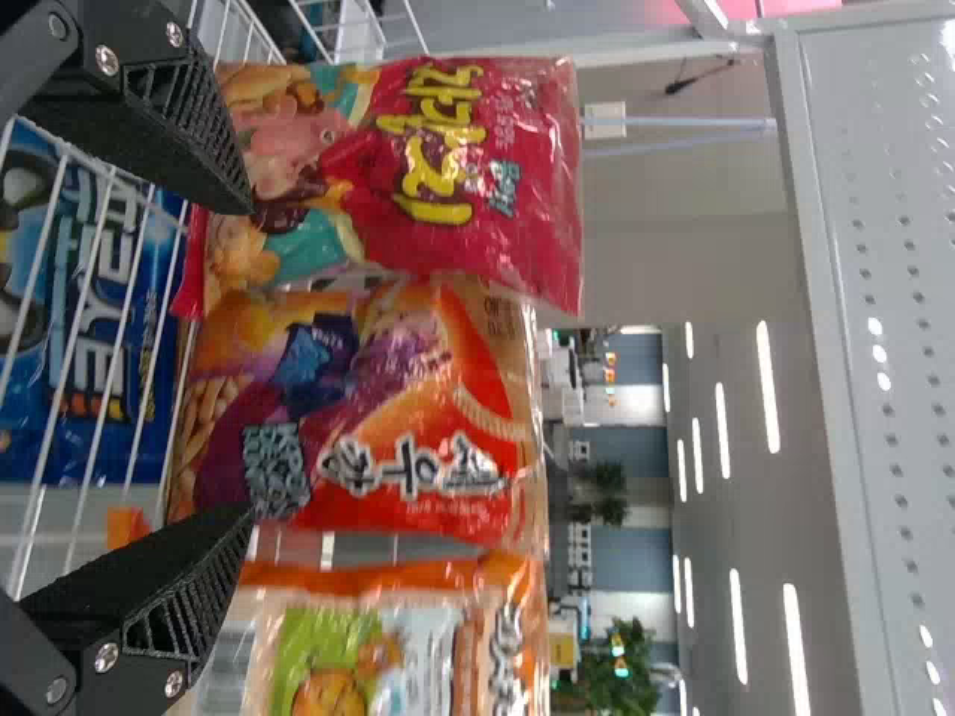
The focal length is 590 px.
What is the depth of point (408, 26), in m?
2.004
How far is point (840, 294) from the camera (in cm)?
35.7
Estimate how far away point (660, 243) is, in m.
1.697
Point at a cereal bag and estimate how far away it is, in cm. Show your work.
Pixel: (379, 409)
Opposite edges: (188, 387), (537, 416)
Apparent size = sqrt((537 - 188)^2 + (416 - 387)^2) = 350 px
Real size ≈ 18.5 cm
Depth = focal length * real size / apparent size = 590 * 18.5 / 350 = 31.2 cm
